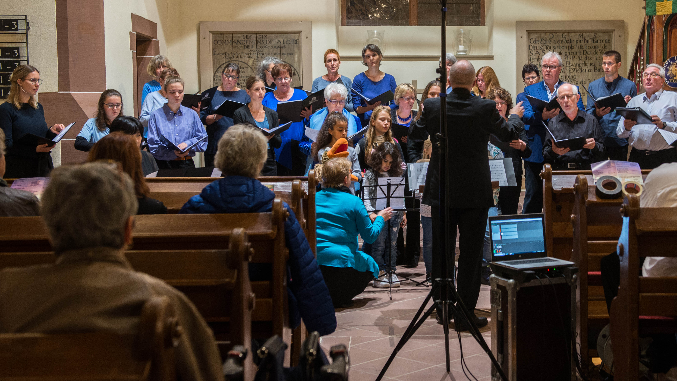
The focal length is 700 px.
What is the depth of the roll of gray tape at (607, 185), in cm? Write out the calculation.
Opposite edges: (595, 187), (622, 187)
True size: about 13.3 cm
Apparent size = 622 - 595 = 27 px
Depth = focal length * true size / apparent size = 700 * 13.3 / 27 = 344.8 cm
